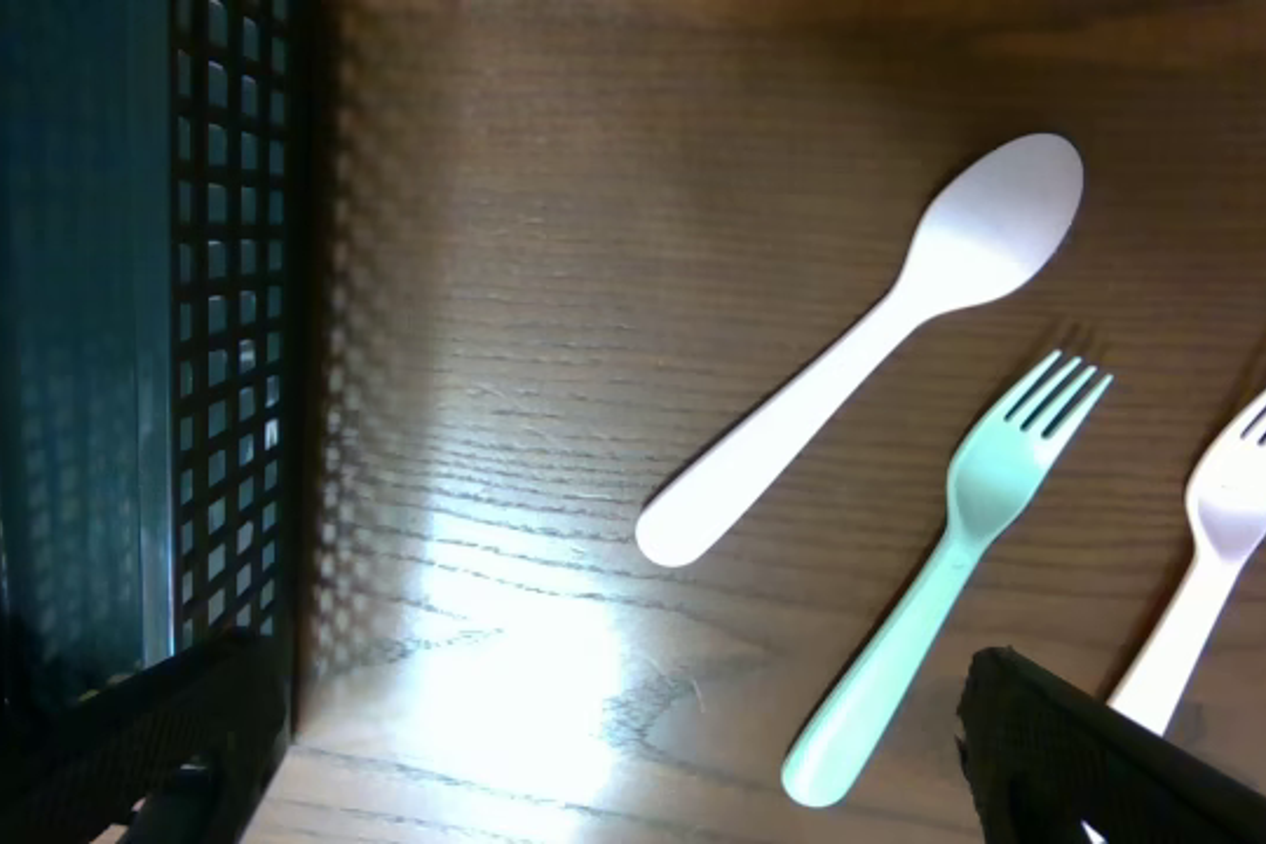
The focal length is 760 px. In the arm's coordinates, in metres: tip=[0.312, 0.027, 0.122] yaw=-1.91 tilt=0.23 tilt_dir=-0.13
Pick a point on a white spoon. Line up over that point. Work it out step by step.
White spoon: pixel (999, 214)
Going straight down, the gripper lands at: (638, 444)
Error right in the picture ≈ 0.095 m
Error up in the picture ≈ 0.067 m
Picture right, in the arm's axes = (cos(yaw), sin(yaw)) = (cos(-1.91), sin(-1.91)) = (-0.333, -0.943)
Picture up, in the arm's axes = (-sin(yaw), cos(yaw)) = (0.943, -0.333)
Move = error right · picture right + error up · picture up = 0.095 · (-0.333, -0.943) + 0.067 · (0.943, -0.333) = (0.032, -0.112) m
Target = tip + move = (0.312, 0.027) + (0.032, -0.112) = (0.344, -0.085) m
Length of the move = √(0.032² + (-0.112)²) = 0.116 m
Already lined up (within 0.02 m)? 0.116 ≥ 0.02, so no
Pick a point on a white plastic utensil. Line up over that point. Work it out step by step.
White plastic utensil: pixel (1255, 460)
Going straight down, the gripper lands at: (638, 444)
Error right in the picture ≈ 0.174 m
Error up in the picture ≈ 0.000 m
Picture right, in the arm's axes = (cos(yaw), sin(yaw)) = (cos(-1.91), sin(-1.91)) = (-0.333, -0.943)
Picture up, in the arm's axes = (-sin(yaw), cos(yaw)) = (0.943, -0.333)
Move = error right · picture right + error up · picture up = 0.174 · (-0.333, -0.943) + 0.000 · (0.943, -0.333) = (-0.058, -0.164) m
Target = tip + move = (0.312, 0.027) + (-0.058, -0.164) = (0.254, -0.137) m
Length of the move = √((-0.058)² + (-0.164)²) = 0.174 m
Already lined up (within 0.02 m)? 0.174 ≥ 0.02, so no
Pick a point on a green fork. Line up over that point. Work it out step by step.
Green fork: pixel (1013, 444)
Going straight down, the gripper lands at: (638, 444)
Error right in the picture ≈ 0.107 m
Error up in the picture ≈ 0.004 m
Picture right, in the arm's axes = (cos(yaw), sin(yaw)) = (cos(-1.91), sin(-1.91)) = (-0.333, -0.943)
Picture up, in the arm's axes = (-sin(yaw), cos(yaw)) = (0.943, -0.333)
Move = error right · picture right + error up · picture up = 0.107 · (-0.333, -0.943) + 0.004 · (0.943, -0.333) = (-0.032, -0.102) m
Target = tip + move = (0.312, 0.027) + (-0.032, -0.102) = (0.280, -0.075) m
Length of the move = √((-0.032)² + (-0.102)²) = 0.107 m
Already lined up (within 0.02 m)? 0.107 ≥ 0.02, so no
